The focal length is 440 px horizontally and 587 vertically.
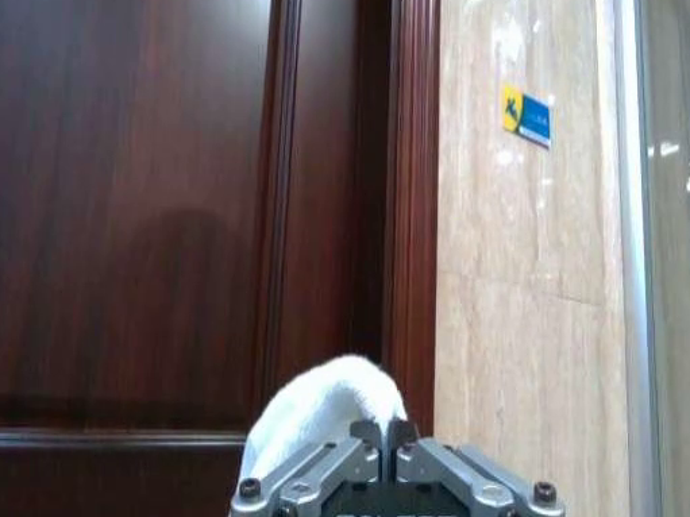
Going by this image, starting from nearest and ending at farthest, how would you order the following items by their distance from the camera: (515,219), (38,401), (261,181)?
(38,401) < (261,181) < (515,219)

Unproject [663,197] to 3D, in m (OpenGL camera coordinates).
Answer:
(0.642, 0.092, -0.867)

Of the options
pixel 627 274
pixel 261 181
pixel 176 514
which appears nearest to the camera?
pixel 176 514

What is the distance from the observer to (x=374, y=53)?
2.395ft

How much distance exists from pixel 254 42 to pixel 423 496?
0.642 metres

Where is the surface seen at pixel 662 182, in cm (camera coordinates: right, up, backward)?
(64.1, 11.5, -87.1)

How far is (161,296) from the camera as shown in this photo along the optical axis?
0.571m

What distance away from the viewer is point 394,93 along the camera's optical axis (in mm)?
668

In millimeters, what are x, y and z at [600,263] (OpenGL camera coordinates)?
(499, -8, -842)

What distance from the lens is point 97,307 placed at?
53.7cm

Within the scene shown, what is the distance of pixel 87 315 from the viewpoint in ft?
1.742

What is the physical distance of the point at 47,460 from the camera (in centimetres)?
49.2

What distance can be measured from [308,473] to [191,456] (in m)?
0.479

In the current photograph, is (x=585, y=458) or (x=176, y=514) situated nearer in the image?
(x=176, y=514)

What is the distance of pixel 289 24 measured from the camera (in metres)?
0.709

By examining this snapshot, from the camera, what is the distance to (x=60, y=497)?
0.493 m

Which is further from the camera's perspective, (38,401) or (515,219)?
(515,219)

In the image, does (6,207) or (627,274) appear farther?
(627,274)

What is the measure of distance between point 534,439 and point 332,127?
0.502 meters

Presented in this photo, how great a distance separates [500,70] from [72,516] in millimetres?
797

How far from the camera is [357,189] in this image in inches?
28.01

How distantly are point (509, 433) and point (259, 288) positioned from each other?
1.388ft

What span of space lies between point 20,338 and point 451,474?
0.537 metres
